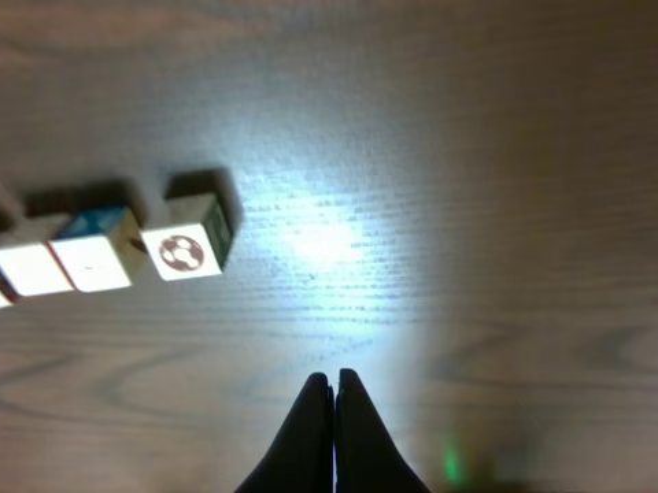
camera range to the football-printed block @ (187, 240) (mm): 202
the football-printed block @ (187, 240) real width (mm): 41
